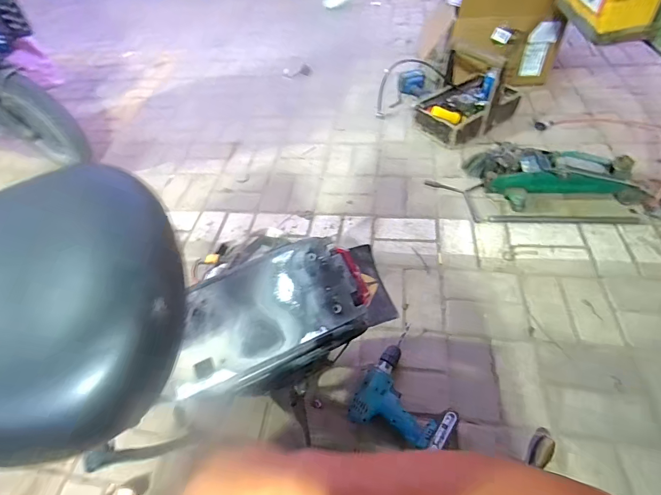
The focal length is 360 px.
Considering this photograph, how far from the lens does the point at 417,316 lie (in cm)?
92.4

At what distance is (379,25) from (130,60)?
1.49 m

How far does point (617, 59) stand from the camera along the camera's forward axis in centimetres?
157.4

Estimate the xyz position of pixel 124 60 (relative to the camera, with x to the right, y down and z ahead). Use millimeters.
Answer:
(-1209, -1100, 2127)

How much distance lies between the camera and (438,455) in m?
0.27

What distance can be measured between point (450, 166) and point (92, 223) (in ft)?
4.03

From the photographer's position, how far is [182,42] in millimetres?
2295

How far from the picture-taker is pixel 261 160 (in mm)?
1388

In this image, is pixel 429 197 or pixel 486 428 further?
pixel 429 197

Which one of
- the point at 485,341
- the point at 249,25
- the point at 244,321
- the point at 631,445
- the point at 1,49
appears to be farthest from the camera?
the point at 249,25

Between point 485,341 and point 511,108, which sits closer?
point 485,341

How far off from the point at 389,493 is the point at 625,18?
4.414ft

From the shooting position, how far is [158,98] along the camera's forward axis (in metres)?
1.74

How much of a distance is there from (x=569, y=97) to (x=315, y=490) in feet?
5.72

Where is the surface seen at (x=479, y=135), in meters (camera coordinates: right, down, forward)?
(0.551, -0.415, 1.340)

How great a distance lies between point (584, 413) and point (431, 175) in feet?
2.62

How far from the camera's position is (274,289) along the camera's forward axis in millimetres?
503

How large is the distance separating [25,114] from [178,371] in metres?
1.41

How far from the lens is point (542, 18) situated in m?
1.35

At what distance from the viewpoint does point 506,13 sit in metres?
1.38

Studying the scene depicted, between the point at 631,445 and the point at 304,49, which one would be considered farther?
the point at 304,49

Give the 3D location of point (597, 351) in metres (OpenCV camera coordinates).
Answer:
(0.583, 0.227, 0.793)

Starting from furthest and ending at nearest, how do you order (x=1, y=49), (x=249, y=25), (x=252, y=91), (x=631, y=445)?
(x=249, y=25)
(x=252, y=91)
(x=1, y=49)
(x=631, y=445)
